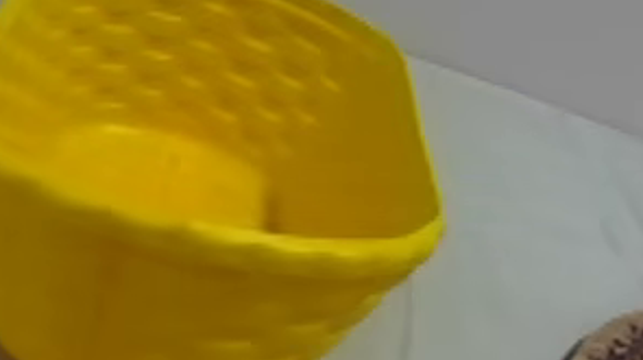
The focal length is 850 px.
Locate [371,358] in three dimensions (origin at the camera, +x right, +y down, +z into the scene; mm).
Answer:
(26, 90, 420)

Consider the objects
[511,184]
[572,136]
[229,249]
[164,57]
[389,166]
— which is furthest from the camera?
[572,136]

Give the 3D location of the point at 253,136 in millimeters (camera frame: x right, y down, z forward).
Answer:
(-40, -26, 499)

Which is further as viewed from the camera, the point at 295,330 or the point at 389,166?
the point at 389,166

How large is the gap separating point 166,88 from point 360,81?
4.51 inches

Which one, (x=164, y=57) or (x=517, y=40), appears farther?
(x=517, y=40)

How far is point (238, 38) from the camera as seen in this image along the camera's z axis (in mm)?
480

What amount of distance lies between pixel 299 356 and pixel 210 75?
21.3 centimetres

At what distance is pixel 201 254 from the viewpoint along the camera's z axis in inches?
10.77

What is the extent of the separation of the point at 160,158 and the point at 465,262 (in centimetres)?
19.7

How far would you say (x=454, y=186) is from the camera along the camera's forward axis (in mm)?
597

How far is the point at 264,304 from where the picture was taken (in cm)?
29.5

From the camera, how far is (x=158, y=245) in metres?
0.27

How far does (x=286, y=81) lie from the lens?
1.592ft

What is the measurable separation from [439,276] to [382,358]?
3.69 inches

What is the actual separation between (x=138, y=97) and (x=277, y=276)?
0.23 meters

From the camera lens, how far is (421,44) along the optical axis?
0.76 m

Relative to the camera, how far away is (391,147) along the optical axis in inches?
16.09

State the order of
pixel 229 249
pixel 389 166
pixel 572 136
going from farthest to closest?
pixel 572 136 > pixel 389 166 > pixel 229 249

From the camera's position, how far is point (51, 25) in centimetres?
42.8

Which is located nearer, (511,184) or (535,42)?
(511,184)

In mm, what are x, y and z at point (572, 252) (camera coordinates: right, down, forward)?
(177, 47, 574)

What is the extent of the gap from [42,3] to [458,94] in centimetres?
41.4
